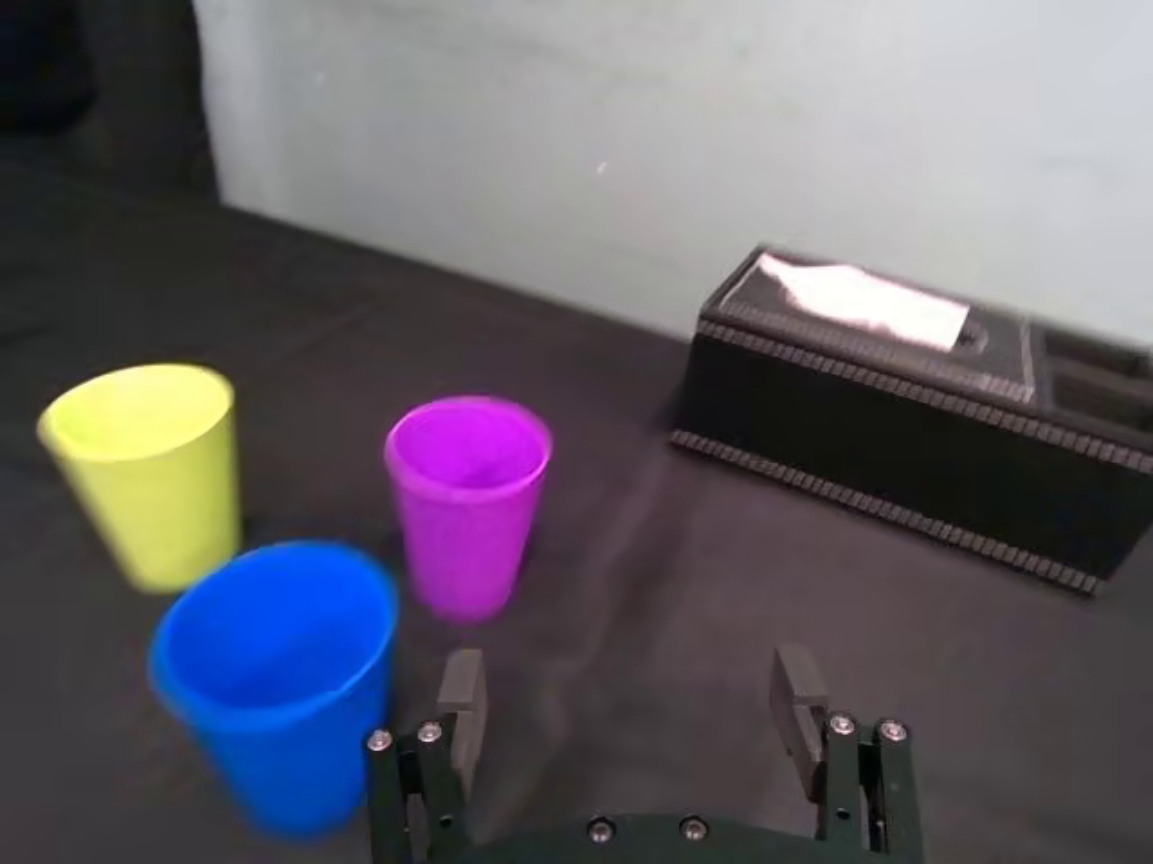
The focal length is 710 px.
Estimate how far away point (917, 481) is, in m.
0.38
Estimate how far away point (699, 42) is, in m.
0.70
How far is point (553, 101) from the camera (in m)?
0.79
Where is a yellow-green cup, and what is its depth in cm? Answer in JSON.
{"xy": [146, 422], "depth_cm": 30.7}
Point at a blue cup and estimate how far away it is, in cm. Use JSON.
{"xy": [271, 656], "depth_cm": 24.4}
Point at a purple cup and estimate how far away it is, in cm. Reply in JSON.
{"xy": [465, 458], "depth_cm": 32.3}
